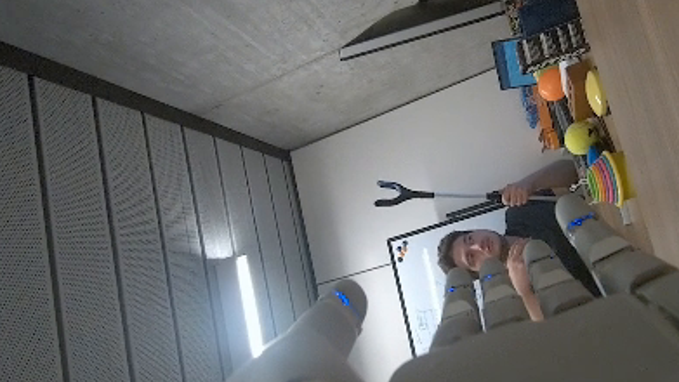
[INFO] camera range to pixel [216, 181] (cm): 212
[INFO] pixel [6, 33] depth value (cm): 145
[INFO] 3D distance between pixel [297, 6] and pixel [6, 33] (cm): 90
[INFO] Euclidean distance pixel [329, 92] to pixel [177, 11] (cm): 86
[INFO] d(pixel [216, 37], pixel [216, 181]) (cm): 72
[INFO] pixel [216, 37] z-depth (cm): 162
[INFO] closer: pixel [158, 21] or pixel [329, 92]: pixel [158, 21]
